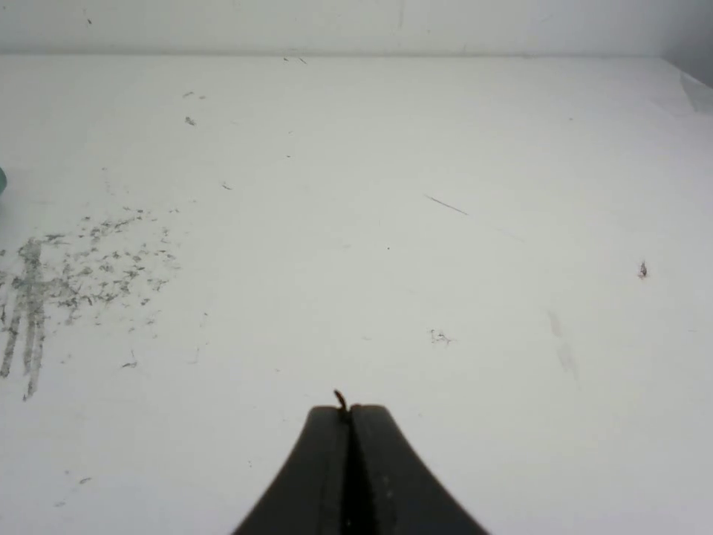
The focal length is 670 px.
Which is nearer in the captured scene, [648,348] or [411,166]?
[648,348]

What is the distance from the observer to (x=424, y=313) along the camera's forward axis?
0.385 metres

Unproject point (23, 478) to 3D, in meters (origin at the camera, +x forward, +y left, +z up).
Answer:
(0.270, 0.137, -0.086)

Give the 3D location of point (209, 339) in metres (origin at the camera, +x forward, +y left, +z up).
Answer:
(0.347, 0.076, -0.038)

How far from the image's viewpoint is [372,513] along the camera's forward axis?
8.2cm

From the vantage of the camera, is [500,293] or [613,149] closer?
[500,293]

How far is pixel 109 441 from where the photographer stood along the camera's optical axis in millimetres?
289

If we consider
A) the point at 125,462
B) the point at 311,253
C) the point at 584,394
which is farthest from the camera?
the point at 311,253

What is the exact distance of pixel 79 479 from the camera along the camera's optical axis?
271mm

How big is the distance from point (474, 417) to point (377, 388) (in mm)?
48

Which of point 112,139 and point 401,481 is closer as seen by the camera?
point 401,481

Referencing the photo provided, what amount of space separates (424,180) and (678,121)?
28.7 centimetres

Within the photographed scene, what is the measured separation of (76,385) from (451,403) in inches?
7.13

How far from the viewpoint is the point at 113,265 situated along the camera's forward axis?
39.9 cm

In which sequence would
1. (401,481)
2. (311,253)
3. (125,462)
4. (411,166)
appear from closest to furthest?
(401,481) < (125,462) < (311,253) < (411,166)

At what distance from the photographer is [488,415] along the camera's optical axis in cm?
32.7

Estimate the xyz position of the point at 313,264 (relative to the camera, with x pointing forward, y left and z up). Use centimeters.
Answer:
(41.3, 2.6, 0.2)

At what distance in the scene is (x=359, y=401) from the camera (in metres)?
0.321

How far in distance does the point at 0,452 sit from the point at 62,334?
0.255 ft

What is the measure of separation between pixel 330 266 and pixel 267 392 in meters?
0.115

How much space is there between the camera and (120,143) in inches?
21.24

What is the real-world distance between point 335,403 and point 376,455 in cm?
22.6

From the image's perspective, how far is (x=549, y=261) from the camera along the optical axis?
0.442m
